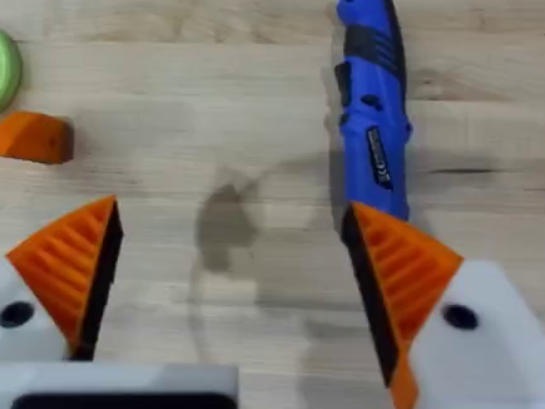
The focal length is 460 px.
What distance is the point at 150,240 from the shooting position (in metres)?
0.395

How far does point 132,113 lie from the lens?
392 millimetres

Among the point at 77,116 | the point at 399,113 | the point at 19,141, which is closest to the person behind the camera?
the point at 19,141

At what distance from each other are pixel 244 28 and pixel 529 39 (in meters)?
0.236

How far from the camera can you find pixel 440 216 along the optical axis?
1.311 feet

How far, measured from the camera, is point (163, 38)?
39.1 cm

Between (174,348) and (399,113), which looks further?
(174,348)

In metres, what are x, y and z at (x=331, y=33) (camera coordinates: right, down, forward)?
(0.050, -0.146, 0.394)

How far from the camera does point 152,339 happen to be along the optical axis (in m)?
0.397

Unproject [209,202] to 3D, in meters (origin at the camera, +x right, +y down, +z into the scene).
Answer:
(-0.055, -0.002, 0.395)

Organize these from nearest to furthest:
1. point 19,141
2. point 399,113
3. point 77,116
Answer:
point 19,141 < point 399,113 < point 77,116

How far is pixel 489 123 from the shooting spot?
0.398 meters

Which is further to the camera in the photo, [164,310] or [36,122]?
[164,310]

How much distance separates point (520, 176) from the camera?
400mm

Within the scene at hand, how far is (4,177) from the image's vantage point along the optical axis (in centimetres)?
39.1

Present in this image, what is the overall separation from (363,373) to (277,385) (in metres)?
0.074

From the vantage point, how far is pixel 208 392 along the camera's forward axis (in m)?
0.104

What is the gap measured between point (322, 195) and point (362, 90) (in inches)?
3.62

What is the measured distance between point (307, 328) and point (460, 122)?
8.48 inches

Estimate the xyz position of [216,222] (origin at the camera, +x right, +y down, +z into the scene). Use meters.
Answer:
(-0.049, 0.016, 0.395)

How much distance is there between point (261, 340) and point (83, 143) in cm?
23.3

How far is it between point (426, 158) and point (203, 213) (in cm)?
19.4
